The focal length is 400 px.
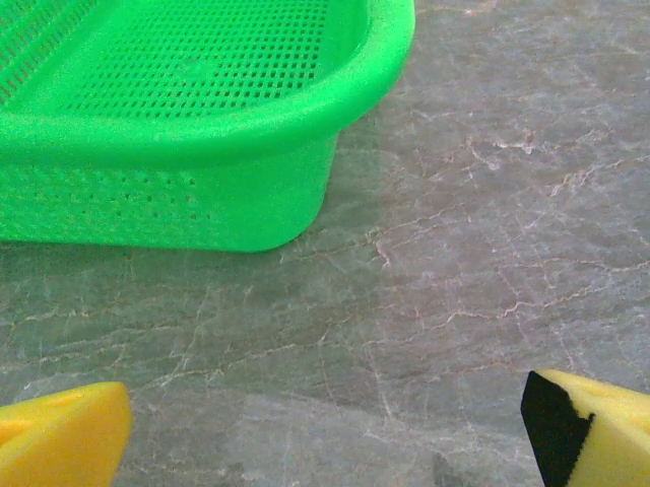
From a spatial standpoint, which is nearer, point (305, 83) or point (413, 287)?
point (413, 287)

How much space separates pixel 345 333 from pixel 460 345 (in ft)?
0.150

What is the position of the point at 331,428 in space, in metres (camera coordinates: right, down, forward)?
(0.004, 0.066, 0.143)

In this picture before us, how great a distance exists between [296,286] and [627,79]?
255 mm

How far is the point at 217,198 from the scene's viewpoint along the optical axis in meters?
0.133

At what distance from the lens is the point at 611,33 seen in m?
0.288

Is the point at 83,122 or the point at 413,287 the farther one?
the point at 413,287

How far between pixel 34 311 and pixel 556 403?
0.202 meters

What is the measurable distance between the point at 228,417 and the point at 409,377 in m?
0.070

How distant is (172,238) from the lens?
0.171 metres

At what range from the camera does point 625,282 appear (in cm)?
17.0

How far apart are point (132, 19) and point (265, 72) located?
6.11 inches

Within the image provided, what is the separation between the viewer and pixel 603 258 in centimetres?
17.8

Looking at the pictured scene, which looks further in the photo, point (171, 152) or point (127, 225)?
point (127, 225)

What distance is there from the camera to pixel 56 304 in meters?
0.180

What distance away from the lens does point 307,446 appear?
0.458 feet

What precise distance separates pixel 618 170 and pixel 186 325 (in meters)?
0.230

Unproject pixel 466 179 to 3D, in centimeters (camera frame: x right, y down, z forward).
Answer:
(7.8, -3.5, 21.1)

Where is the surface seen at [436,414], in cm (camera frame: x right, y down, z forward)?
(4.2, 6.2, 14.4)

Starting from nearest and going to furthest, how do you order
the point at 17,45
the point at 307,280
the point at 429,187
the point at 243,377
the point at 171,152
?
1. the point at 171,152
2. the point at 243,377
3. the point at 307,280
4. the point at 429,187
5. the point at 17,45

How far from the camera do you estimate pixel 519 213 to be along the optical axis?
0.642 ft

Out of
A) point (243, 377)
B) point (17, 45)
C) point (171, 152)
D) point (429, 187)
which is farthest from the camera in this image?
point (17, 45)

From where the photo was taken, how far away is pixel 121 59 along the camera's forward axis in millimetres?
300
